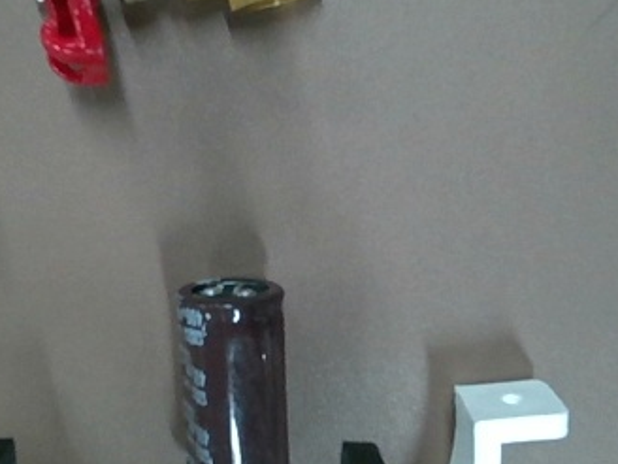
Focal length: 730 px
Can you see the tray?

No

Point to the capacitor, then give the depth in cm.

(230, 397), 18.7 cm

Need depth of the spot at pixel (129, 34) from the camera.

20.0 cm

